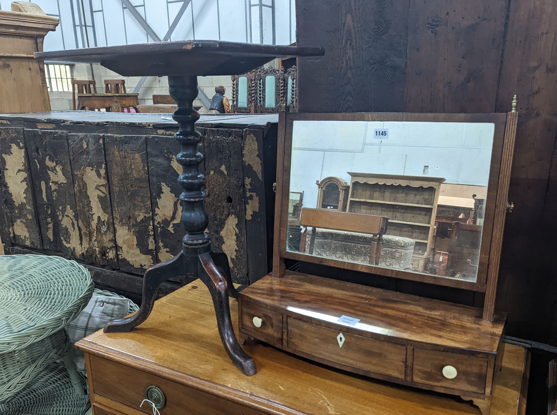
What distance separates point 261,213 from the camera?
1406mm

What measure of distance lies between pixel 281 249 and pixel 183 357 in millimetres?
383

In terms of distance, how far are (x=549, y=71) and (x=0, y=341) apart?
156cm

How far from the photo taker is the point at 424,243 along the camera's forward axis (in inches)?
40.1

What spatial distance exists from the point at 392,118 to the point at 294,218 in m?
0.36

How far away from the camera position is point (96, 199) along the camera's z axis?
182 cm

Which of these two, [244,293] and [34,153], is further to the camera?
[34,153]

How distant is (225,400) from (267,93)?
150 inches

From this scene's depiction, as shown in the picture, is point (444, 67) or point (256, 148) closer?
point (444, 67)

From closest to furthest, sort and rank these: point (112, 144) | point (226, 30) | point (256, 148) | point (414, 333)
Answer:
1. point (414, 333)
2. point (256, 148)
3. point (112, 144)
4. point (226, 30)

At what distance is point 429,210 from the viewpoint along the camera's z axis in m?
1.01

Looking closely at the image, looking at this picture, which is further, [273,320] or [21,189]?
[21,189]

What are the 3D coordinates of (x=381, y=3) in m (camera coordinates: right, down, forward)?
(0.26, -0.51, 1.09)

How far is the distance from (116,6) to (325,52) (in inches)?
353

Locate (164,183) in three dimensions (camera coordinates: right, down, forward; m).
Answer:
(-0.43, -0.09, 1.61)

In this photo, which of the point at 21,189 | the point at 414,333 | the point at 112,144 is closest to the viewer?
the point at 414,333

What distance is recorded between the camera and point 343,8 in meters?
1.14

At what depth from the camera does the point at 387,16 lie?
3.59 feet

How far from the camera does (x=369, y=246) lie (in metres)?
1.09

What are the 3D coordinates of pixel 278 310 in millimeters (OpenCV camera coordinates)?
(0, 243, 1019)

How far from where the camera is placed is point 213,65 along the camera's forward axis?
95 centimetres

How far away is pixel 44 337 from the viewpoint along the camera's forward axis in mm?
1304

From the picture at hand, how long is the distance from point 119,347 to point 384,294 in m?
0.72
